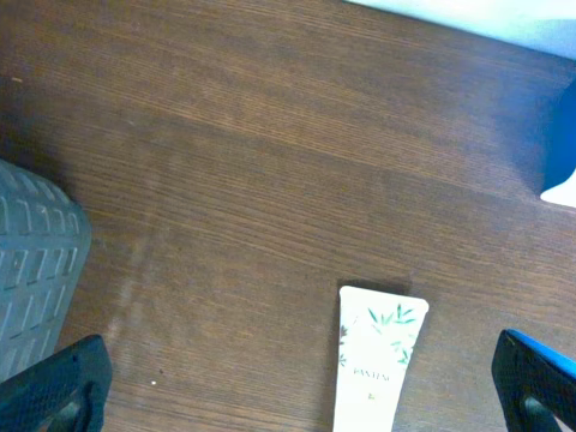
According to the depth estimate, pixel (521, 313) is 352 millimeters from the camera.
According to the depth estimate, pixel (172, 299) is 359 millimeters from the camera.
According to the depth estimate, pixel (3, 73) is 376 millimeters from the camera.
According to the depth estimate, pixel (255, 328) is 356 millimeters from the camera.
